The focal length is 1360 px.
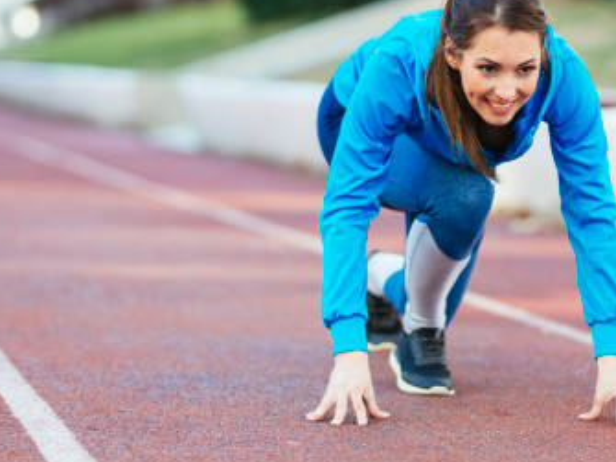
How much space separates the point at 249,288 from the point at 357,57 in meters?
3.23

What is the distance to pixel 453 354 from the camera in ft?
20.6

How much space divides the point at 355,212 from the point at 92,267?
4477mm

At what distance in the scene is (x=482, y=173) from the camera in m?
4.89

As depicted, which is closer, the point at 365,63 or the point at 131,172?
the point at 365,63

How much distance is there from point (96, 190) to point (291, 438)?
9149mm

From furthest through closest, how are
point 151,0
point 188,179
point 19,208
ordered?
1. point 151,0
2. point 188,179
3. point 19,208

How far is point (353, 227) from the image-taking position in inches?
178

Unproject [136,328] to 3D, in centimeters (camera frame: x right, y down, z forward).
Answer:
(-85, 48, 678)

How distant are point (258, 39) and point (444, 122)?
898 inches

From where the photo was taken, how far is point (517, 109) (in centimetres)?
442

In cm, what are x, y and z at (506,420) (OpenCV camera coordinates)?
(73, 70, 502)

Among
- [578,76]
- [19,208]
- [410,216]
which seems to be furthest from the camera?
[19,208]

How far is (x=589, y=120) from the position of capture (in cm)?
451

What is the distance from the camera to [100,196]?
13036 millimetres

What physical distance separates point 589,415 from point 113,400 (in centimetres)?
180

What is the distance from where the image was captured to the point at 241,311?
731 centimetres

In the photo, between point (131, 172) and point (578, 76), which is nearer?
point (578, 76)

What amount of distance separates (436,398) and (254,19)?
24.7 metres

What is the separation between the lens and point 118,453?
178 inches

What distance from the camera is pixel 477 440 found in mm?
4709

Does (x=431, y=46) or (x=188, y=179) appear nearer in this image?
(x=431, y=46)

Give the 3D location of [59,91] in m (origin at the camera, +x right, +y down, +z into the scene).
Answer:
(-4.98, -2.81, 27.46)
